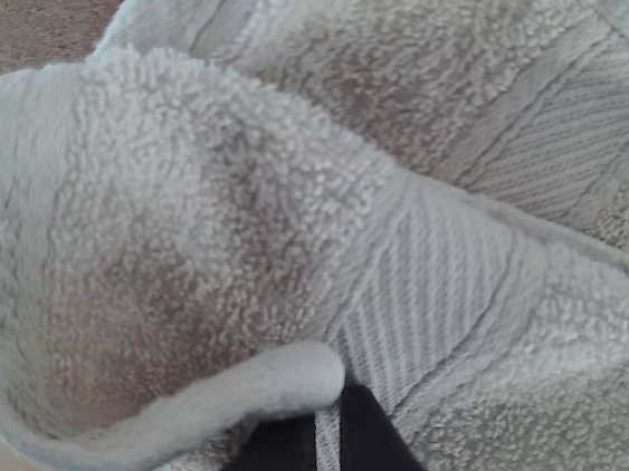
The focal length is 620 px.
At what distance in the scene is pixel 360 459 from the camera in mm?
63

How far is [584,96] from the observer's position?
0.097m

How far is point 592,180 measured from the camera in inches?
3.97

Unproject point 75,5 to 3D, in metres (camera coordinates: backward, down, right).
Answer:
(-0.121, -0.054, -0.055)

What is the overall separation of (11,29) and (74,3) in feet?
0.069

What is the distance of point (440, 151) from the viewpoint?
103 mm

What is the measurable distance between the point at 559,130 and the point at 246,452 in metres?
0.075

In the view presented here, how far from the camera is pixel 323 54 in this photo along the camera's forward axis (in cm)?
9.9

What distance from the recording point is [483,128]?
0.101 metres

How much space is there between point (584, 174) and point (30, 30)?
4.98 inches

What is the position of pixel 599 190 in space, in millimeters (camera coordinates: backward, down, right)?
(-101, -9, 51)

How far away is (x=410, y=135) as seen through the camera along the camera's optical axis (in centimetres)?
10.3

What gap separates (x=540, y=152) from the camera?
10.1 cm

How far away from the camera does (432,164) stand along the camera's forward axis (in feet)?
0.342

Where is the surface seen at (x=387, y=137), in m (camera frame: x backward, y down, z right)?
(-0.103, -0.017, 0.012)
